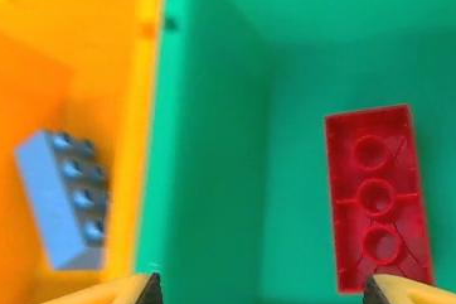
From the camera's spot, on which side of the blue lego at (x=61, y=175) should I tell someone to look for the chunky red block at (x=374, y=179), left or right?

right

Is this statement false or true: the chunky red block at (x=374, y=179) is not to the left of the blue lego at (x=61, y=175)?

true

